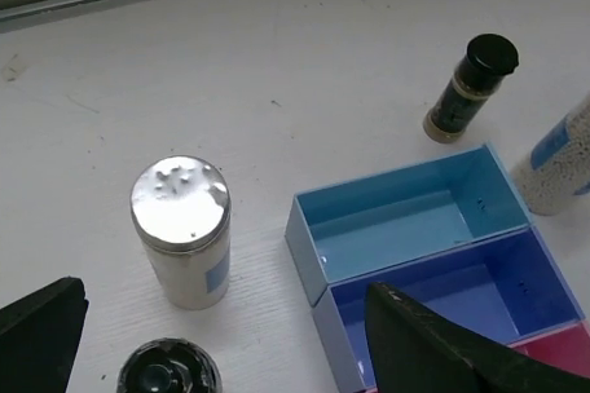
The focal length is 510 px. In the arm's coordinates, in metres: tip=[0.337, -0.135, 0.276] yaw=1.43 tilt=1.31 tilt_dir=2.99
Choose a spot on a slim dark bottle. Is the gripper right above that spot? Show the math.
Slim dark bottle: pixel (492, 58)
Going straight down, the gripper lands at: (216, 377)
Offset right in the picture ≈ 0.213 m
Offset up in the picture ≈ 0.246 m
Picture right, in the arm's axes = (cos(yaw), sin(yaw)) = (cos(1.43), sin(1.43)) = (0.140, 0.990)
Picture up, in the arm's axes = (-sin(yaw), cos(yaw)) = (-0.990, 0.140)
Move = offset right × picture right + offset up × picture up = 0.213 × (0.140, 0.990) + 0.246 × (-0.990, 0.140) = (-0.214, 0.245) m
Target = tip + move = (0.337, -0.135) + (-0.214, 0.245) = (0.123, 0.110) m
Length of the move = √((-0.214)² + 0.245²) = 0.325 m
Lined up (within 0.02 m)? 0.325 ≥ 0.02, so no
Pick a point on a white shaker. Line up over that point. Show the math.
White shaker: pixel (181, 204)
Going straight down, the gripper lands at: (216, 377)
Offset right in the picture ≈ -0.022 m
Offset up in the picture ≈ 0.089 m
Picture right, in the arm's axes = (cos(yaw), sin(yaw)) = (cos(1.43), sin(1.43)) = (0.140, 0.990)
Picture up, in the arm's axes = (-sin(yaw), cos(yaw)) = (-0.990, 0.140)
Move = offset right × picture right + offset up × picture up = -0.022 × (0.140, 0.990) + 0.089 × (-0.990, 0.140) = (-0.091, -0.009) m
Target = tip + move = (0.337, -0.135) + (-0.091, -0.009) = (0.246, -0.144) m
Length of the move = √((-0.091)² + (-0.009)²) = 0.091 m
Lined up already (within 0.02 m)? 0.091 ≥ 0.02, so no
